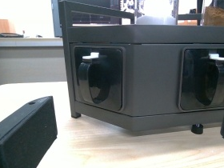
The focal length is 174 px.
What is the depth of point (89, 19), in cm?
182.0
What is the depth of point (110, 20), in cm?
185.2
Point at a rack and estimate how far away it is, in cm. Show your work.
Location: (160, 74)
Edge pixels: (164, 127), (169, 25)
Size in the image = √((169 − 164)² + (127 − 25)²) = 102 px
Physical size ≈ 11.0 cm
Distance from the camera = focal length × physical size / size in the image = 174 × 11.0 / 102 = 18.8 cm
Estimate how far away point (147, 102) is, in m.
0.18
